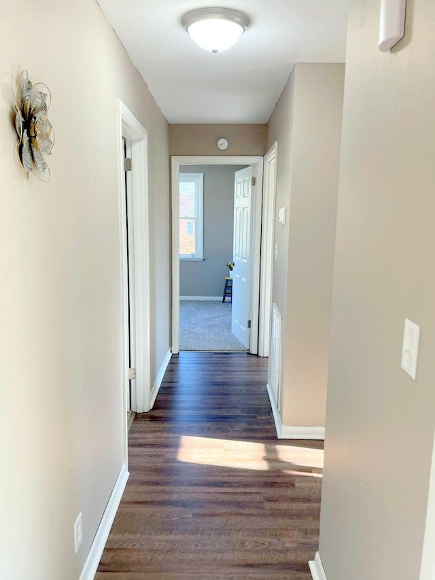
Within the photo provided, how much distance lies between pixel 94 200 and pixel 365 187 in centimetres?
111

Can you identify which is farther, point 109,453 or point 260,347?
point 260,347

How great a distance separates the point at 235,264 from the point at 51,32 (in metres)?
4.09

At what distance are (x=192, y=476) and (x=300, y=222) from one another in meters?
1.67

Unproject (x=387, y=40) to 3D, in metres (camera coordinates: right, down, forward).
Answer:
(0.41, -0.60, 1.06)

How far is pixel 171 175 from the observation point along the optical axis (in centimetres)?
450

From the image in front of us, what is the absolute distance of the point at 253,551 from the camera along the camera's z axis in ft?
6.53

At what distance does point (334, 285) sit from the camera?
1.64 metres

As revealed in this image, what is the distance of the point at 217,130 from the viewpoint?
14.5 ft

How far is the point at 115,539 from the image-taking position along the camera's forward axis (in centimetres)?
204

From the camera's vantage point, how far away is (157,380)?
3807 millimetres

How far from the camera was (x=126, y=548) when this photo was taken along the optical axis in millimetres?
1989

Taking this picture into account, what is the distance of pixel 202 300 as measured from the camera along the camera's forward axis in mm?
7680

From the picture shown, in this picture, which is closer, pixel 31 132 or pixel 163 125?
pixel 31 132

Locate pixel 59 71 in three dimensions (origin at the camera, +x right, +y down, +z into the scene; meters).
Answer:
(-0.52, -0.72, 1.45)

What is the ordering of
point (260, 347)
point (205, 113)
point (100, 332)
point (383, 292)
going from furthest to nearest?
point (260, 347) → point (205, 113) → point (100, 332) → point (383, 292)

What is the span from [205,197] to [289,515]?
593 centimetres

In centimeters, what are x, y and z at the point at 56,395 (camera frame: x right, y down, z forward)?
(-52, 34, 143)

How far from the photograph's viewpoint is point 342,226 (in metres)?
1.55

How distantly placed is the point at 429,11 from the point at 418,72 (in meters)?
0.11

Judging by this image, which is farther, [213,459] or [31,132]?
[213,459]

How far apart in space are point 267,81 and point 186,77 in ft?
1.80

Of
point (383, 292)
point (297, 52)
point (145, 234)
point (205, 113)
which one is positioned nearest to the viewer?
point (383, 292)
